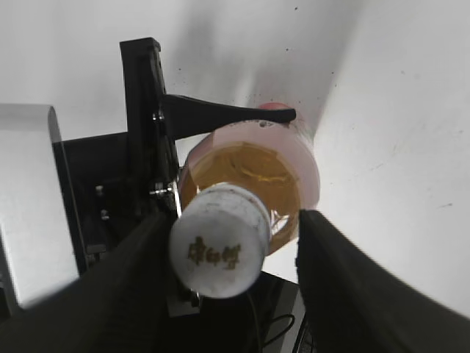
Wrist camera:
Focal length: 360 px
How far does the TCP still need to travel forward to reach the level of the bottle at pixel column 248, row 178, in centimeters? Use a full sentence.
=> In the gripper's forward direction, the gap from the tips to the bottle at pixel column 248, row 178 measures 1.7 centimeters.
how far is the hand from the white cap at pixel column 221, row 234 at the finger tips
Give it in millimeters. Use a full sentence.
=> From the end effector fingertips to the white cap at pixel column 221, row 234 it is 28 millimeters.
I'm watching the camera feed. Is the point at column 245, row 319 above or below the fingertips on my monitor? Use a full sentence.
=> In the shot, the point at column 245, row 319 is below the fingertips.
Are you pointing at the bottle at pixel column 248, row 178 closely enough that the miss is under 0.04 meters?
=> Yes.
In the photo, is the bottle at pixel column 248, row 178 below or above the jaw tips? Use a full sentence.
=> The bottle at pixel column 248, row 178 appears above the jaw tips in the photo.
